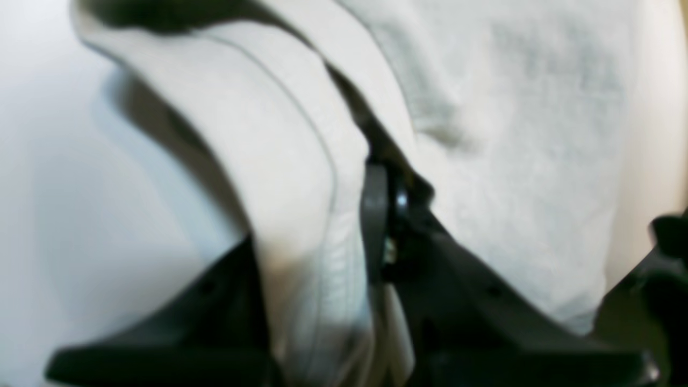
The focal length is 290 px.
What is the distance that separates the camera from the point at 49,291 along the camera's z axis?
7.1 centimetres

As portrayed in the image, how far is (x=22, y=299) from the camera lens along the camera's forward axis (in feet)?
0.225

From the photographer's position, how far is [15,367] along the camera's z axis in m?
0.069
